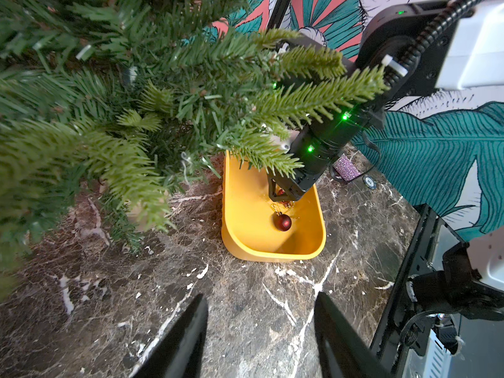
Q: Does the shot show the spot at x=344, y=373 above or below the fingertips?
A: below
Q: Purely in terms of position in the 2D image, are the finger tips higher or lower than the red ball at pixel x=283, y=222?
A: lower
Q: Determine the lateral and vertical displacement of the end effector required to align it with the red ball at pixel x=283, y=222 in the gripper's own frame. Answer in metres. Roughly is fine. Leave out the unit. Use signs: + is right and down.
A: [+0.04, +0.13]
